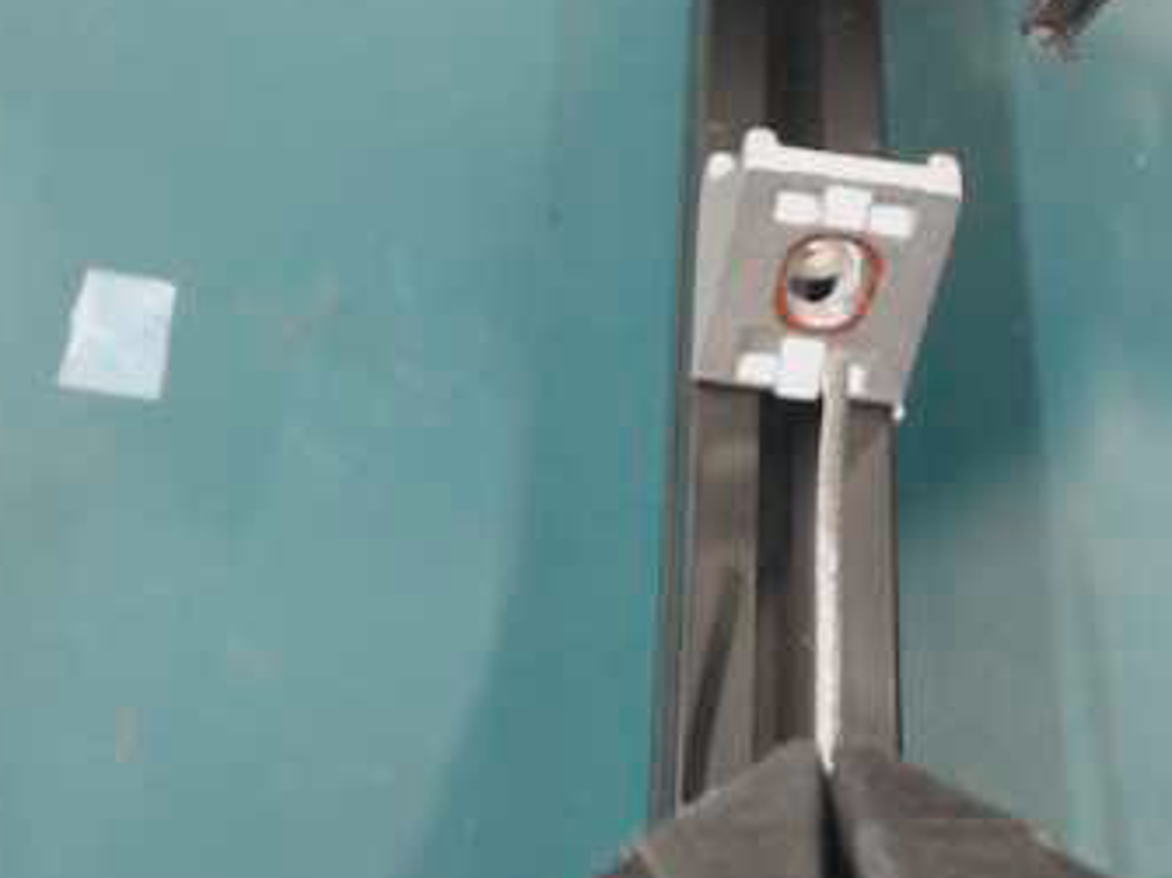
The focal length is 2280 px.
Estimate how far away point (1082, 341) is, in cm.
28.2
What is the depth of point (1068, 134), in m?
0.305
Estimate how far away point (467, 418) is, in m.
0.255
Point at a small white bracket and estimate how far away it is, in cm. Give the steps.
Location: (823, 250)
Edges: (699, 253), (934, 286)
Apparent size = √((934 − 699)² + (286 − 253)²) = 237 px
True size ≈ 2.2 cm
Depth = focal length × true size / apparent size = 2280 × 2.2 / 237 = 21.2 cm
